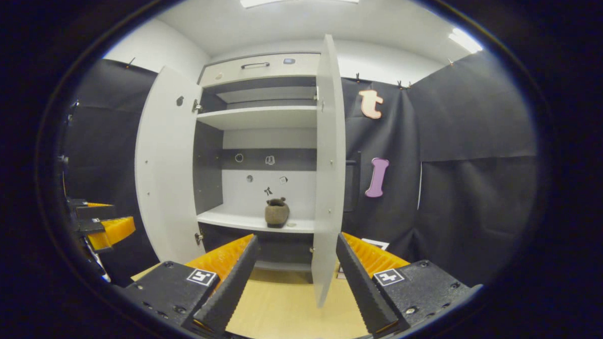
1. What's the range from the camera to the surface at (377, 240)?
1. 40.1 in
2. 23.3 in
1. 40.1 in
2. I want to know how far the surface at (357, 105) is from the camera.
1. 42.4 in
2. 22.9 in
1. 42.4 in
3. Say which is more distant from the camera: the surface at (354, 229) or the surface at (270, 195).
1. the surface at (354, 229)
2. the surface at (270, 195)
1. the surface at (354, 229)
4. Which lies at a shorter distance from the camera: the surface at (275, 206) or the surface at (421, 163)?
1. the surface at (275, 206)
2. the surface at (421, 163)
1. the surface at (275, 206)
